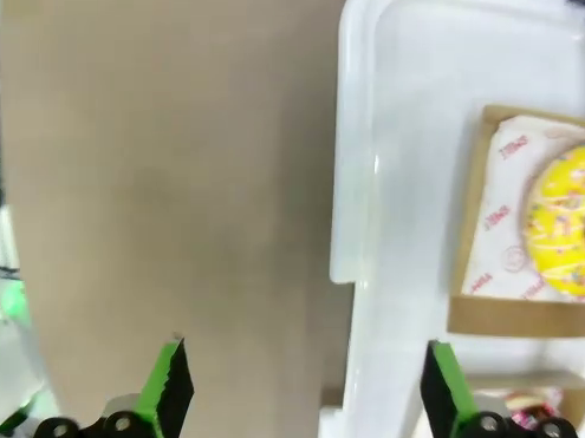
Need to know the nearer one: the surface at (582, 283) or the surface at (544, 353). surface at (582, 283)
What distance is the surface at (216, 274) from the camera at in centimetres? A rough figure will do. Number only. 27
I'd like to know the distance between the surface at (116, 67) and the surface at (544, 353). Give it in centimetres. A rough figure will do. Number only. 35
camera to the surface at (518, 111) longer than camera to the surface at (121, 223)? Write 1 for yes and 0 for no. 0
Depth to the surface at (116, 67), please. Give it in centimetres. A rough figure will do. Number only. 24
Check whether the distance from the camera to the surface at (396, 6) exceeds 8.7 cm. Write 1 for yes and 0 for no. 1
